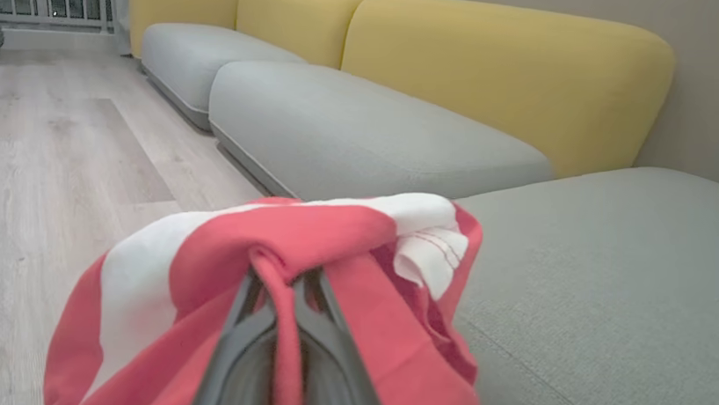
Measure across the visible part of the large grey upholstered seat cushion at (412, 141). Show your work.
True span ≈ 113.2 cm
Edges: (212, 123), (541, 153)
Apparent span = √((541 − 212)² + (153 − 123)²) = 330 px
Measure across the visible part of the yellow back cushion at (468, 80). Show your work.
True span ≈ 117.5 cm
Edges: (342, 60), (657, 110)
Apparent span = √((657 − 342)² + (110 − 60)²) = 319 px
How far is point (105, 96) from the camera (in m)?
2.275
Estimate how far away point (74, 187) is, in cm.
133.5
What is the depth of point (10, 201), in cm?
121.9
